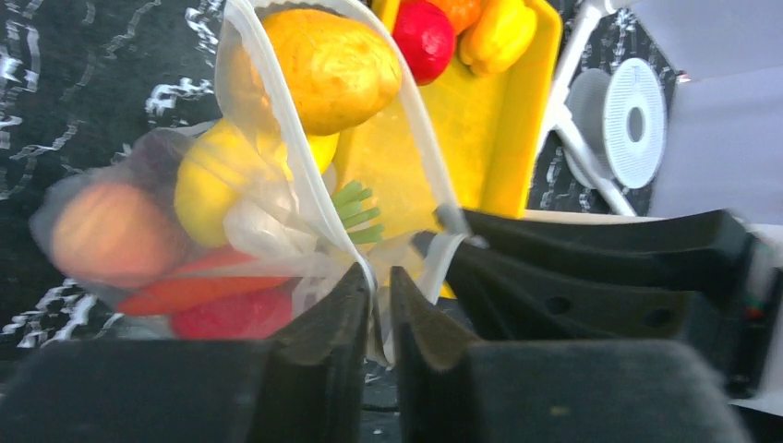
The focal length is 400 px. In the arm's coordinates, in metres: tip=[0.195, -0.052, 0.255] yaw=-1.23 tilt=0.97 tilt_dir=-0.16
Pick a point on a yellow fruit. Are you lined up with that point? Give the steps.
Yellow fruit: at (338, 60)
Going straight down, the gripper lands at: (221, 231)
Gap right in the picture ≈ 0.009 m
Gap up in the picture ≈ 0.092 m
Picture right, in the arm's axes = (cos(yaw), sin(yaw)) = (cos(-1.23), sin(-1.23)) = (0.334, -0.942)
Picture up, in the arm's axes = (-sin(yaw), cos(yaw)) = (0.942, 0.334)
Move = gap right · picture right + gap up · picture up = 0.009 · (0.334, -0.942) + 0.092 · (0.942, 0.334) = (0.090, 0.022) m
Goal = tip + move = (0.195, -0.052) + (0.090, 0.022) = (0.285, -0.030) m
Distance to move = √(0.090² + 0.022²) = 0.093 m
Lined up (within 0.02 m)? 0.093 ≥ 0.02, so no
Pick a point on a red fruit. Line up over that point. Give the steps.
Red fruit: at (425, 37)
Going straight down, the gripper lands at: (221, 231)
Gap right in the picture ≈ 0.165 m
Gap up in the picture ≈ 0.177 m
Picture right, in the arm's axes = (cos(yaw), sin(yaw)) = (cos(-1.23), sin(-1.23)) = (0.334, -0.942)
Picture up, in the arm's axes = (-sin(yaw), cos(yaw)) = (0.942, 0.334)
Move = gap right · picture right + gap up · picture up = 0.165 · (0.334, -0.942) + 0.177 · (0.942, 0.334) = (0.222, -0.096) m
Goal = tip + move = (0.195, -0.052) + (0.222, -0.096) = (0.417, -0.148) m
Distance to move = √(0.222² + (-0.096)²) = 0.242 m
Already lined up (within 0.02 m)? 0.242 ≥ 0.02, so no
